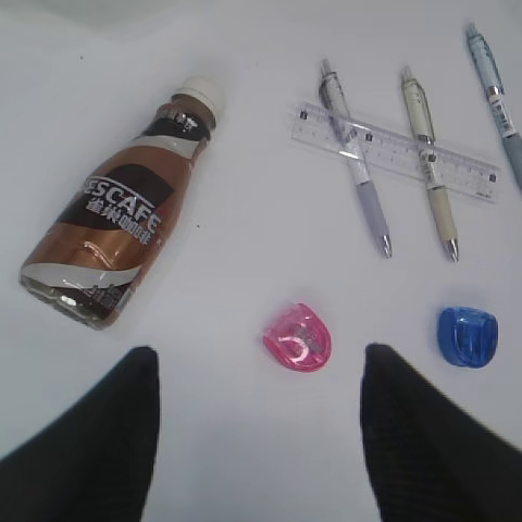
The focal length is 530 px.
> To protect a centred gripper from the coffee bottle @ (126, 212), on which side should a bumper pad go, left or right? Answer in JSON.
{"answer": "left"}
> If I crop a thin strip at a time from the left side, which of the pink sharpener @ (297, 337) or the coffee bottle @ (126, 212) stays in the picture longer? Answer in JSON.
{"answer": "the pink sharpener"}
